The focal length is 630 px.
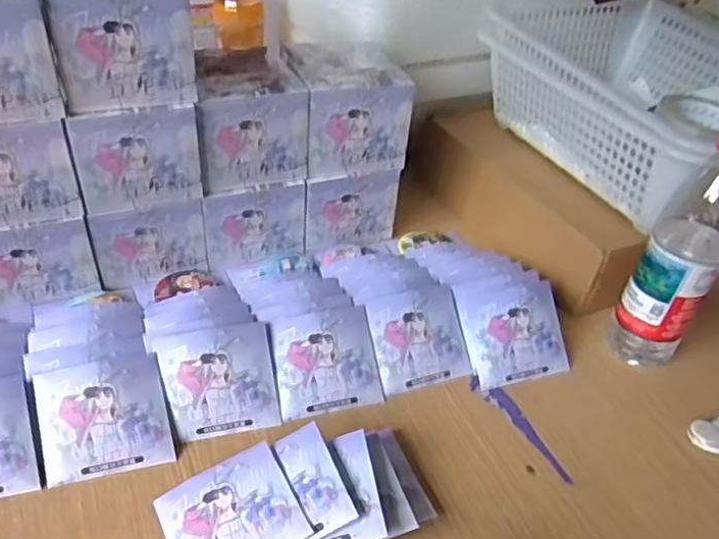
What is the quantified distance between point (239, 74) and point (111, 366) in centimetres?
30.3

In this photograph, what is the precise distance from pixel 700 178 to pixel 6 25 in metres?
0.533

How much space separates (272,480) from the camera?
1.407 ft

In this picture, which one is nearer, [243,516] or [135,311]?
[243,516]

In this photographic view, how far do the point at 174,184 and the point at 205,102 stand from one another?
0.077 meters

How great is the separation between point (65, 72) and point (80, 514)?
33.1cm

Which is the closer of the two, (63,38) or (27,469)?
(27,469)

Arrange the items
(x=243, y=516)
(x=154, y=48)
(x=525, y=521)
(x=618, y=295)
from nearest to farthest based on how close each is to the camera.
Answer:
1. (x=243, y=516)
2. (x=525, y=521)
3. (x=154, y=48)
4. (x=618, y=295)

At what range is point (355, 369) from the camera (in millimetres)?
535

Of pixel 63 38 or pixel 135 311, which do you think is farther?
pixel 135 311

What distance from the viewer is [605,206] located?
658 mm

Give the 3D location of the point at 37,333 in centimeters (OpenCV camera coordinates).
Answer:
(-26.6, 5.6, 50.7)

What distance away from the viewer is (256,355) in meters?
0.507

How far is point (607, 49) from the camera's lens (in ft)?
2.753

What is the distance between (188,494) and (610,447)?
1.127ft

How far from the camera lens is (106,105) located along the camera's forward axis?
0.521 metres

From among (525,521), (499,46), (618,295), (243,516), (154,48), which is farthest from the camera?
(499,46)

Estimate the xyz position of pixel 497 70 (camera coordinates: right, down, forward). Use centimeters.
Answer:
(15.4, -21.8, 76.2)

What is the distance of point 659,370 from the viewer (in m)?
0.598

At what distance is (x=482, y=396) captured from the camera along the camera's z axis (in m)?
0.556

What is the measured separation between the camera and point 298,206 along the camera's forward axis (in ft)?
2.146

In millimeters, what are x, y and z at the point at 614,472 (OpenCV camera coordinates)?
(205, 167, 504)

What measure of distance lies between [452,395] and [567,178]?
28.5 centimetres
